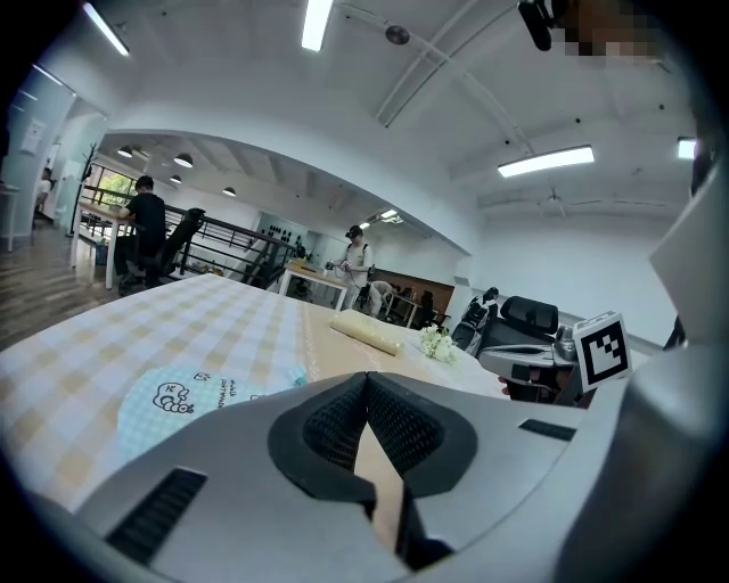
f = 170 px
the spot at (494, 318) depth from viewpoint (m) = 0.98
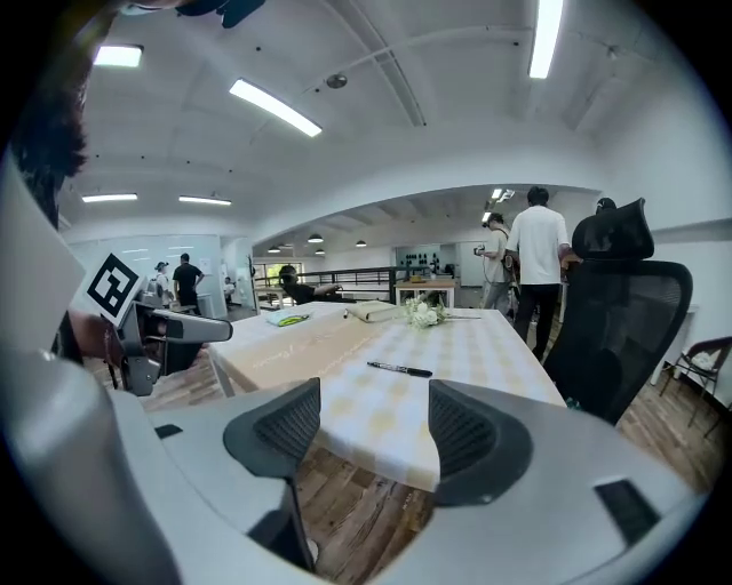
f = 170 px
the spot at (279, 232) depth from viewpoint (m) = 4.14
